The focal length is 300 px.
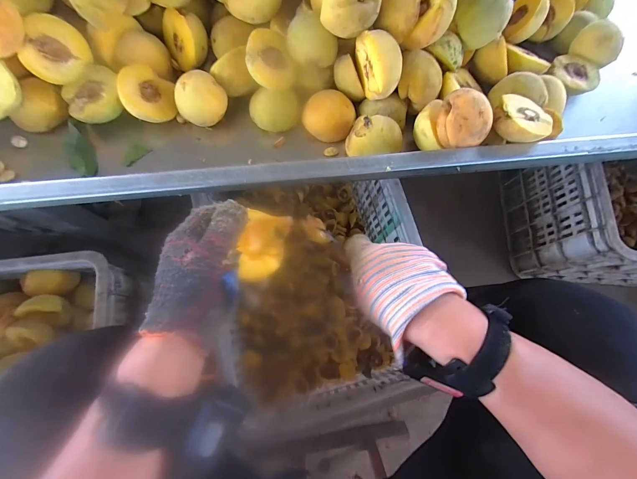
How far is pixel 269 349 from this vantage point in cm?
57.6

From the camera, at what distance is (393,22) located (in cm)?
32.9

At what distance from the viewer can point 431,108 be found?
350 mm

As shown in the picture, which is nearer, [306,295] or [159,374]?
[159,374]

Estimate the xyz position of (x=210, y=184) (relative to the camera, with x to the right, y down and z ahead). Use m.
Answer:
(-0.111, -0.056, 0.308)

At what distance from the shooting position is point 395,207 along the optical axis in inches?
21.33

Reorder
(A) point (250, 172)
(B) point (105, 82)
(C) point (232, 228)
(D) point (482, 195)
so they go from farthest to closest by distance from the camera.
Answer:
(D) point (482, 195) > (B) point (105, 82) > (A) point (250, 172) > (C) point (232, 228)

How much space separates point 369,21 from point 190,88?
0.695ft

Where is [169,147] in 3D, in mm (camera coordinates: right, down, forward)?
(-191, -118, 385)

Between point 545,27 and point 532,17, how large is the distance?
45 millimetres

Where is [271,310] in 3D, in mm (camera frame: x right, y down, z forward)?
(-91, 140, 589)

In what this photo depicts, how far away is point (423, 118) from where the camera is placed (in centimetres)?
35.6

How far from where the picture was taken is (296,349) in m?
0.56

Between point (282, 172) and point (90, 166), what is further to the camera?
point (90, 166)

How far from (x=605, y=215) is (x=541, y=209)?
0.530ft

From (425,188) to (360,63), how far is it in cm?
52.9

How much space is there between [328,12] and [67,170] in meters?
0.35

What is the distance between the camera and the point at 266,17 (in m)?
0.37

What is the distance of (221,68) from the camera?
0.36 meters

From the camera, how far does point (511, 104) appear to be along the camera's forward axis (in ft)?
1.12

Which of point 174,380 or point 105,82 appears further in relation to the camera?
point 105,82

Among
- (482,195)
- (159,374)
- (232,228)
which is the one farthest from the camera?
(482,195)

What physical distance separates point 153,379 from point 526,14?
61.6 centimetres
